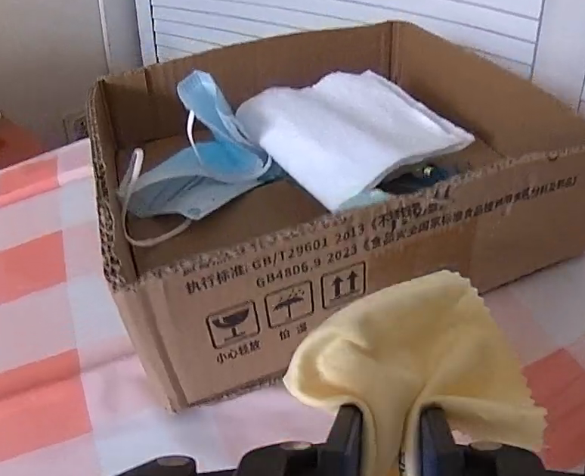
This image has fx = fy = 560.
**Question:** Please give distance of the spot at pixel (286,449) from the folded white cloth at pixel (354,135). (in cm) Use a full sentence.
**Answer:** Between the spot at pixel (286,449) and the folded white cloth at pixel (354,135), the distance is 23.2 cm.

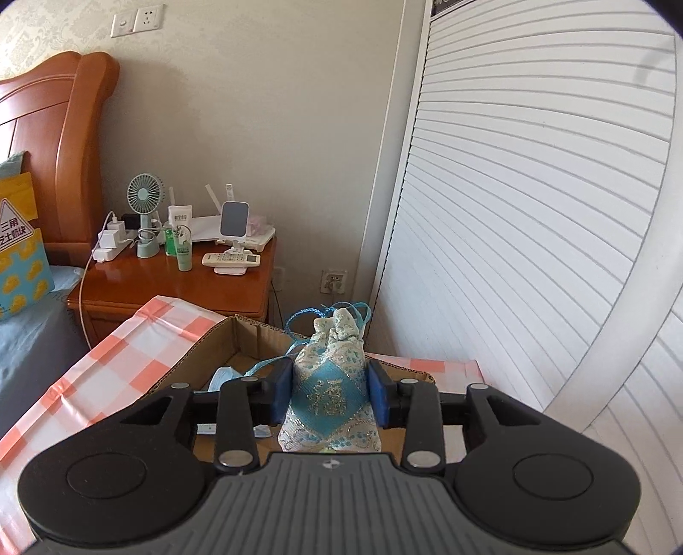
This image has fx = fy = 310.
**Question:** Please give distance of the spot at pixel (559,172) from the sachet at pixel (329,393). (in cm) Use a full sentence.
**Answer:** Between the spot at pixel (559,172) and the sachet at pixel (329,393), the distance is 36.7 cm.

